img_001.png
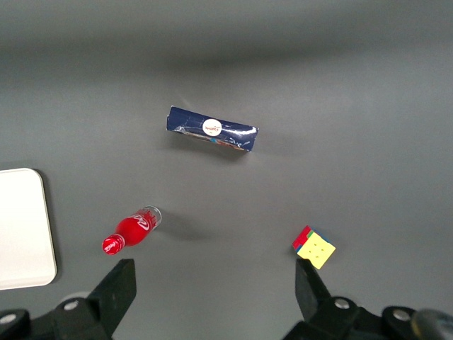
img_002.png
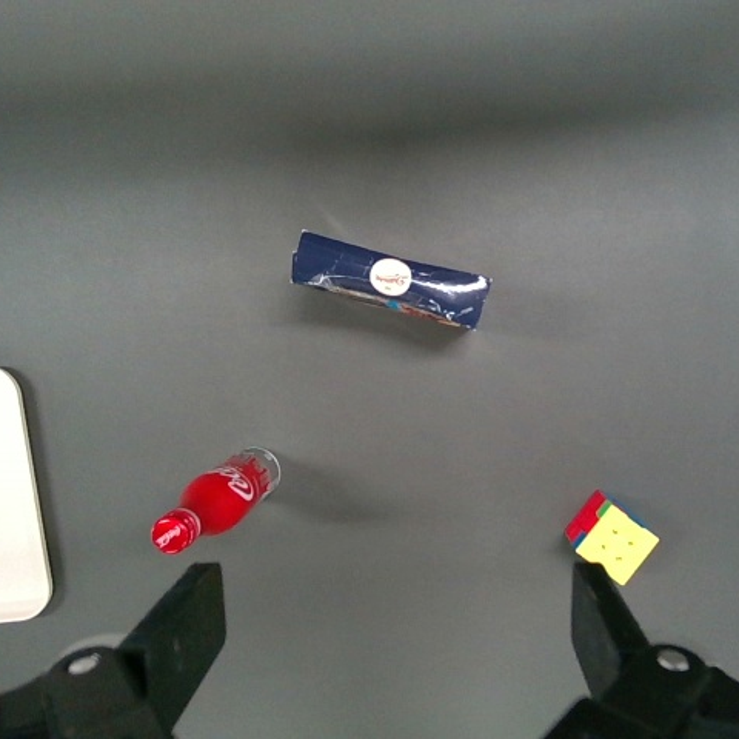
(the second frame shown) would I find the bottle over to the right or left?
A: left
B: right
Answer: A: left
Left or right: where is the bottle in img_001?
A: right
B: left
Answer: B: left
